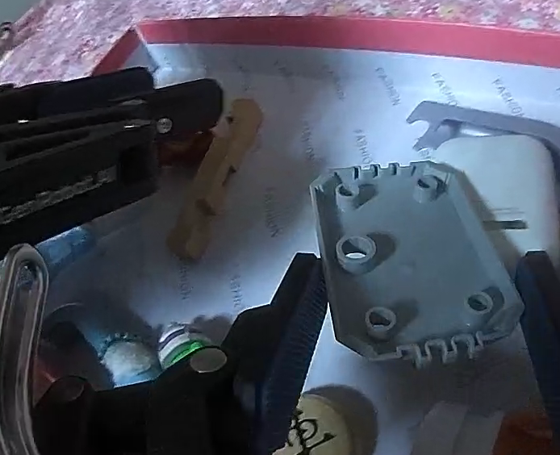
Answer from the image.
> Is the point at column 541, row 131 at a shallower depth than the point at column 35, row 131? Return a boolean.
false
> Is the point at column 419, row 353 at a shallower depth than the point at column 48, row 352? Return a boolean.
true
> Is the point at column 451, row 365 at a shallower depth than the point at column 289, row 257? Return a boolean.
true
> In this picture, how far from the camera is the point at column 99, row 295, in centimetres? Tell me briefly.
From the viewpoint of this photo, the point at column 99, row 295 is 21.0 cm away.
